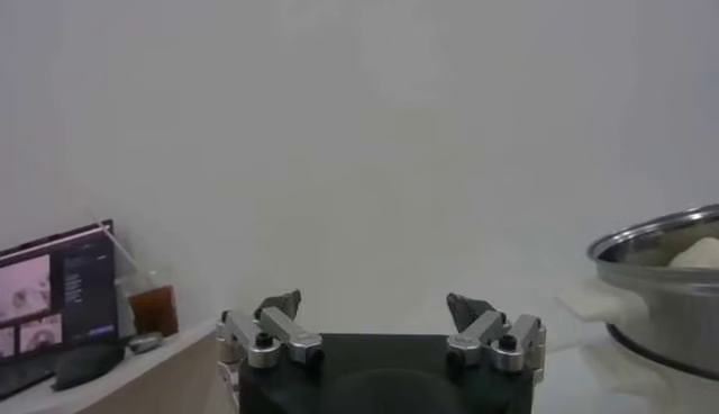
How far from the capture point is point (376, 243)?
0.719 metres

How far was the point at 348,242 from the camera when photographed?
2.390 ft

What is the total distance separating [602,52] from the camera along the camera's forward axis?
644 millimetres

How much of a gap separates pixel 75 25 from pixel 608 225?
1.198 m

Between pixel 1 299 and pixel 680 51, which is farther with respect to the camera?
pixel 1 299

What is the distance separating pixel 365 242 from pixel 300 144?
9.29 inches

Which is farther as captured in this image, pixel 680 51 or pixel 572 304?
pixel 680 51

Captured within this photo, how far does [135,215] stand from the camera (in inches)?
32.15

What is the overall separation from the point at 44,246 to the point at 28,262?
0.166ft

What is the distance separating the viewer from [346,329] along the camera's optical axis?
72.9 centimetres

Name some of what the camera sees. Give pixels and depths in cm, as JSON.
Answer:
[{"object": "steamer", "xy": [663, 293], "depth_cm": 26.6}]

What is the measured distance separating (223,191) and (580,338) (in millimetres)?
736

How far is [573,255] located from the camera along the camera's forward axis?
2.146ft

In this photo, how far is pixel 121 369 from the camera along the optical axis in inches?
20.85

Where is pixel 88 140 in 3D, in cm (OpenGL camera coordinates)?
(-62.6, 15.7, -83.8)

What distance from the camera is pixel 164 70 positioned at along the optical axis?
2.637 ft

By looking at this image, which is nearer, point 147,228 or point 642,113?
point 642,113

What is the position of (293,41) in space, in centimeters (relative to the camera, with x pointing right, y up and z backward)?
(-13.8, 34.1, -75.1)
